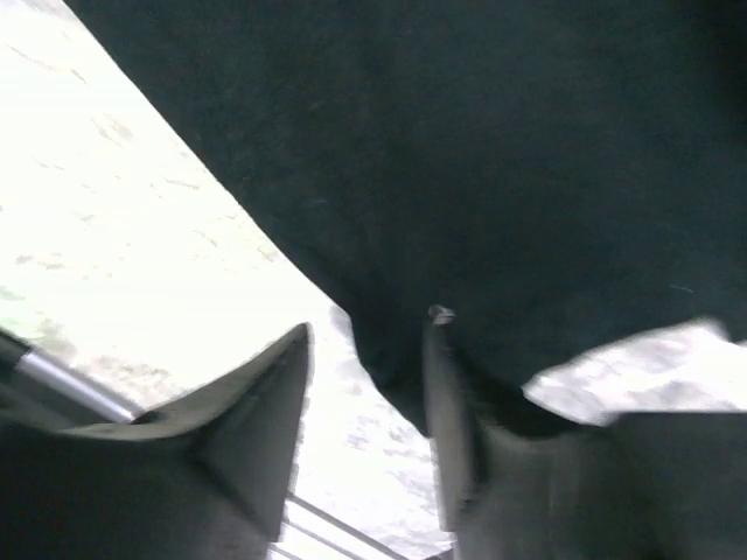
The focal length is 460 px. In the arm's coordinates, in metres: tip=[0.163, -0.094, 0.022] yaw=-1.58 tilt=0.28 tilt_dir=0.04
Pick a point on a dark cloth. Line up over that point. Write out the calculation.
Dark cloth: pixel (525, 166)
Where the gripper would land: (368, 318)
Offset right in the image ≈ 0.046 m
Offset up in the image ≈ 0.052 m
Image right, in the arm's axes = (cos(yaw), sin(yaw)) = (cos(-1.58), sin(-1.58)) = (-0.009, -1.000)
Image up, in the arm's axes = (-sin(yaw), cos(yaw)) = (1.000, -0.009)
Move = offset right · image right + offset up · image up = 0.046 · (-0.009, -1.000) + 0.052 · (1.000, -0.009) = (0.052, -0.046) m
New position = tip + move = (0.163, -0.094) + (0.052, -0.046) = (0.215, -0.140) m
Length of the move = √(0.052² + (-0.046)²) = 0.069 m
Already lined up (within 0.02 m)? 0.069 ≥ 0.02, so no
